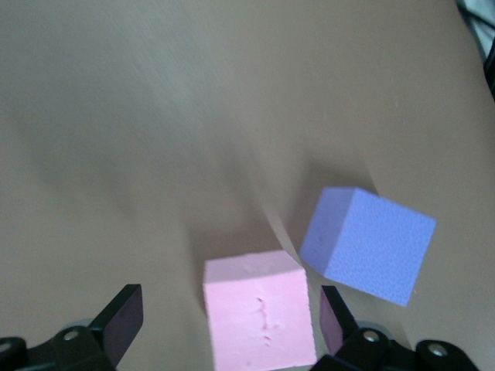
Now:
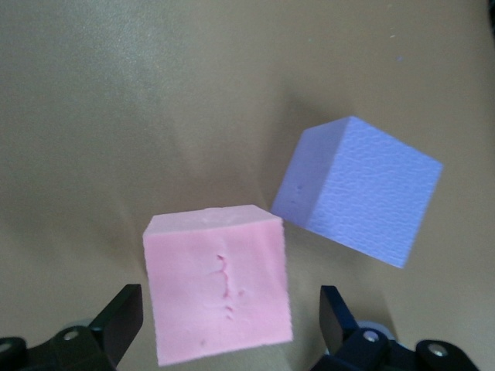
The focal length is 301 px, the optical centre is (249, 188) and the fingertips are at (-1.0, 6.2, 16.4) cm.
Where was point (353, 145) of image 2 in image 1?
[358, 212]
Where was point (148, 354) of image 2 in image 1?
out of view
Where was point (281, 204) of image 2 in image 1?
[306, 251]
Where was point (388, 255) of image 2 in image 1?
[393, 295]
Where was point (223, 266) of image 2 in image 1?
[262, 306]
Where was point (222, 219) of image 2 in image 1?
[260, 267]
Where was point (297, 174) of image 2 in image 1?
[318, 227]
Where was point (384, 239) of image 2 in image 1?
[388, 283]
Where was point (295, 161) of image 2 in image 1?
[316, 215]
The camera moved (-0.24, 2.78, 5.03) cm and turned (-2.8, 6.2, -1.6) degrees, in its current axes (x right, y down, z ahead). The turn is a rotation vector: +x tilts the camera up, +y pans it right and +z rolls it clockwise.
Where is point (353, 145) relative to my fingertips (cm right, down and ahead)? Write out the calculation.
In image 1: (358, 212)
Lens distortion: small
Without the rotation = (358, 212) rotated by (2.8, -6.2, 1.6) degrees = (322, 199)
Shift in y = 199 - 145 = 54 px
Pixels from centre = 199 - 188 = 11 px
Depth = (focal length * move down - pixels from centre * move ahead) / shift = (301 * 2.78 - 11 * 5.03) / 54 = (836.78 - 55.33) / 54 = 781.45 / 54 = 14.5 cm
Right of the camera = (x - centre x) * depth / focal length = (353 - 249) * 14.5 / 301 = 5.0 cm
Down from the camera = (y - centre y) * depth / focal length = (145 - 188) * 14.5 / 301 = -2.1 cm
From the fingertips = (right, down, depth) - fingertips = (5.0, -2.1, 14.5) - (-1.0, 6.2, 16.4) = (6.0, -8.3, -1.9) cm
Is that point where the fingertips would close? no
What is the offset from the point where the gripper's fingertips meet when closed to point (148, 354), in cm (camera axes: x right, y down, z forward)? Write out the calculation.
In image 1: out of view, so can't triangulate
Estimated depth ≈ 18.8 cm
Right of the camera ≈ -6.4 cm
Down from the camera ≈ 10.5 cm
From the fingertips = (right, down, depth) - fingertips = (-6.4, 10.5, 18.8) - (-1.0, 6.2, 16.4) = (-5.4, 4.3, 2.4) cm
Is that point where the fingertips would close? no
